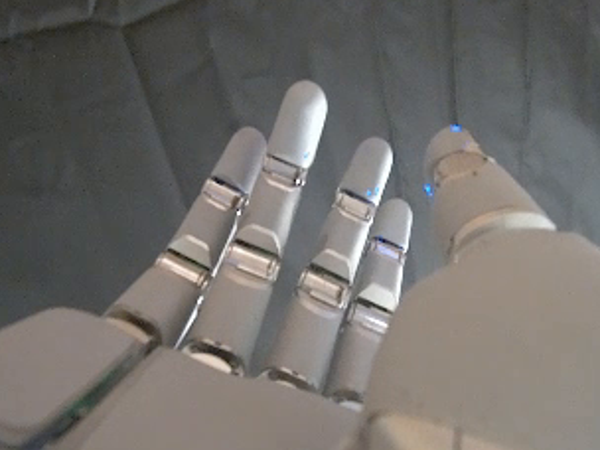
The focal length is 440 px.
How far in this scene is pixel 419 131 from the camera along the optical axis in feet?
2.012

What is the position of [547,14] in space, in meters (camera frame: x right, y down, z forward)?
(0.324, -0.249, 0.595)

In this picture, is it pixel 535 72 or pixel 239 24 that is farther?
pixel 535 72

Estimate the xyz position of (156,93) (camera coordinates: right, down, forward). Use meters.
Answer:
(-0.173, -0.144, 0.564)

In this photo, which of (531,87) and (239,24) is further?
(531,87)

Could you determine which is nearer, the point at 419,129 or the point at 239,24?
the point at 239,24

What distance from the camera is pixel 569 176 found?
2.164 ft

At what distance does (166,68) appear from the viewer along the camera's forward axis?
0.559 m

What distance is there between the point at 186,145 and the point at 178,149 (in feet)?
0.037

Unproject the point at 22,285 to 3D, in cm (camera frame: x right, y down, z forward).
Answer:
(-37.4, 7.8, 60.4)

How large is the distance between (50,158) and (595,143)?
2.463ft

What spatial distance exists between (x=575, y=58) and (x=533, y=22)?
0.264 feet

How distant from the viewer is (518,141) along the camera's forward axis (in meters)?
0.636

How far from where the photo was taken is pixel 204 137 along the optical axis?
58.4cm

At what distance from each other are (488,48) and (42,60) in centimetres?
54.8

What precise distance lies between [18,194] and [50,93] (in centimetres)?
12.5

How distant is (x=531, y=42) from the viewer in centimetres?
60.2

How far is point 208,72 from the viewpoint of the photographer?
1.853ft

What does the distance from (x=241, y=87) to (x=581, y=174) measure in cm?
51.3

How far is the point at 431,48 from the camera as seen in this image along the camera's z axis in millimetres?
587

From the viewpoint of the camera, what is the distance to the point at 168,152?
1.916 ft
